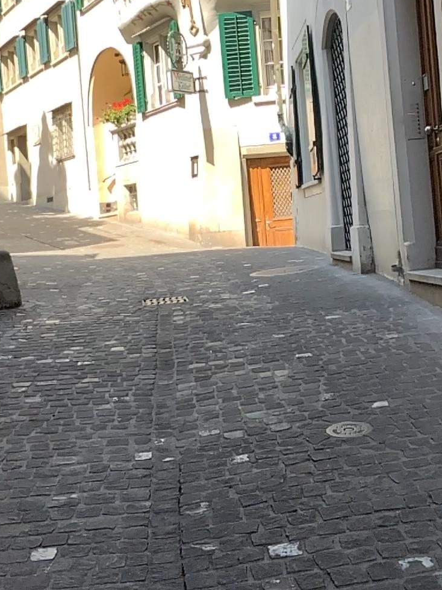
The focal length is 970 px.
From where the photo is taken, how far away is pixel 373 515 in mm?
3145

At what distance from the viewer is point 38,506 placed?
3.50 meters

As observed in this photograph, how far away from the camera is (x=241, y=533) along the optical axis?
3.13 meters

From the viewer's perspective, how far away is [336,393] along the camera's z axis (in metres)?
4.52

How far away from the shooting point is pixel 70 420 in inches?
176

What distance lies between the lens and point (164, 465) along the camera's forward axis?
380 centimetres
